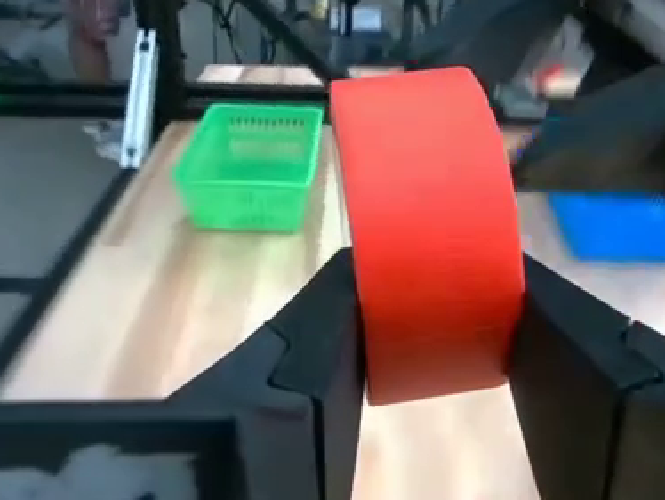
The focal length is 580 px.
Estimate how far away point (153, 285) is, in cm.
43.0
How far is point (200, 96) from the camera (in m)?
0.682
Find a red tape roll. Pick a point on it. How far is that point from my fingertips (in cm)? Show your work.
Where the fingertips would meet: at (442, 283), depth ≈ 10.9 cm
Red tape roll: at (427, 175), depth ≈ 8.7 cm
Ahead = object depth − fingertip depth = 8.7 − 10.9 = -2.2 cm
Right of the fingertips ≈ -0.4 cm
Down from the fingertips ≈ -2.0 cm
Total distance = √(ahead² + right² + down²) = √((-2.2)² + (-0.4)² + (-2.0)²) = 3.0 cm
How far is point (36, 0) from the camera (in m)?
2.429
